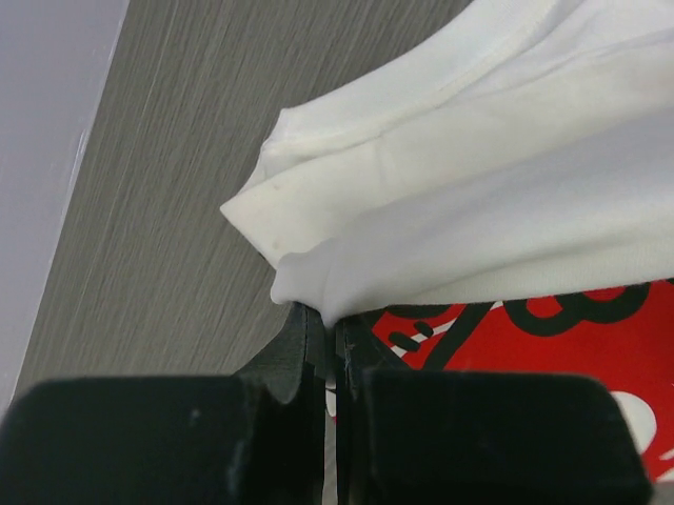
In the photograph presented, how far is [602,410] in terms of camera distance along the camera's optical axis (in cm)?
3.3

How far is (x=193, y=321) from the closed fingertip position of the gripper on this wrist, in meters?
0.17

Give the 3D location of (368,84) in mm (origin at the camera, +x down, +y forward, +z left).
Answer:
(-82, 199, -15)

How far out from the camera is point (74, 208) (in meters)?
0.32

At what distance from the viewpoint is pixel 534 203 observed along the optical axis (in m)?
0.14

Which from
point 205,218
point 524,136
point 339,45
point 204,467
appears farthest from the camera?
point 205,218

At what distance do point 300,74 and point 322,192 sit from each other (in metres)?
0.07

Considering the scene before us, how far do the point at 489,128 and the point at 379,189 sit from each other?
5.6cm

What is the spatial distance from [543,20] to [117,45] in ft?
0.87

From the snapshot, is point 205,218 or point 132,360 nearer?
point 205,218

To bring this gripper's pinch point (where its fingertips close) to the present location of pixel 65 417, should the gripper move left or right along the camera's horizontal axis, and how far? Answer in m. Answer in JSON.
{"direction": "left", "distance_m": 0.018}

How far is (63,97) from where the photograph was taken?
272 millimetres

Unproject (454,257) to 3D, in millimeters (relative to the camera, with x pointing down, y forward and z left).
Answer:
(1, 139, -39)

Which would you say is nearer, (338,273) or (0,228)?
(338,273)

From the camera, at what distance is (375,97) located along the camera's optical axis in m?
0.20

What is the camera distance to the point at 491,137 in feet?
0.59

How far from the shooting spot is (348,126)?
0.20 m

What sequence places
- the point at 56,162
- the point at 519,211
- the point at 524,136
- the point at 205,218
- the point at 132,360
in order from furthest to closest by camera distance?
the point at 132,360 → the point at 56,162 → the point at 205,218 → the point at 524,136 → the point at 519,211

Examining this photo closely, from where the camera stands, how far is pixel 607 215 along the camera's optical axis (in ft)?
0.43

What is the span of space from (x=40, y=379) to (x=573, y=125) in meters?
0.46

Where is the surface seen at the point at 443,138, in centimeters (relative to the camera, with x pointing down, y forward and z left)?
(-5.3, 18.7, -4.8)

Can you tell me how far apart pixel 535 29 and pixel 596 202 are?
0.09 meters

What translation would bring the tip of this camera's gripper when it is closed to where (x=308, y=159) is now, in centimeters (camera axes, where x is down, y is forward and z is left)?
(-6.6, 5.9, 1.2)

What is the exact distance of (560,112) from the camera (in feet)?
0.57

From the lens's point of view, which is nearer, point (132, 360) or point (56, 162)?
point (56, 162)

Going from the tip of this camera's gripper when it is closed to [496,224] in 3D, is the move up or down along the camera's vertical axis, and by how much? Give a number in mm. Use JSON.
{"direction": "up", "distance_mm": 28}

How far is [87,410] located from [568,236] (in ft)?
0.46
